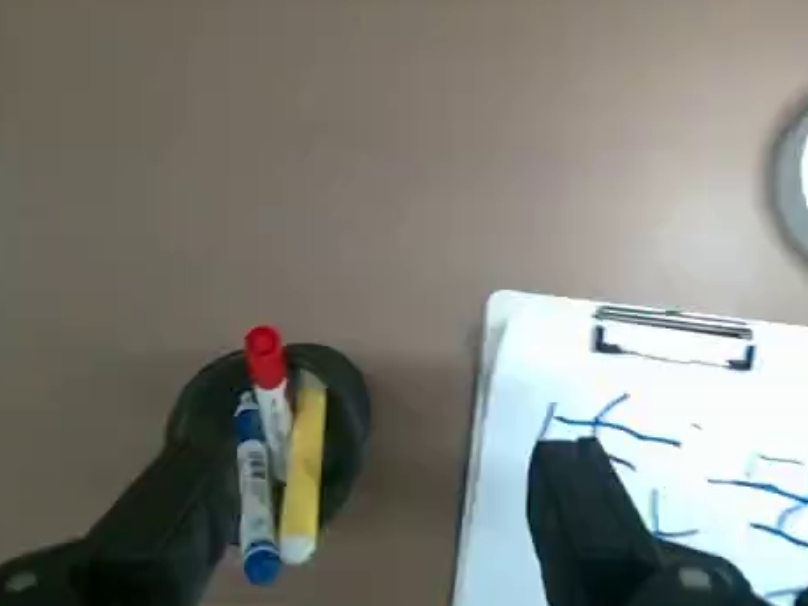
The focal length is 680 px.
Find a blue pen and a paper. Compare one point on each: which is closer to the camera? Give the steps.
Blue pen: at (257, 506), depth ~ 29.9 cm
Paper: at (733, 461), depth ~ 39.5 cm
Depths: 29.9 < 39.5
Answer: blue pen
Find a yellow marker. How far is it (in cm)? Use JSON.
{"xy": [308, 440], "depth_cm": 33.3}
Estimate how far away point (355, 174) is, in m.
0.415
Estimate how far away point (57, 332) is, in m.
0.407
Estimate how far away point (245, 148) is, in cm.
41.7
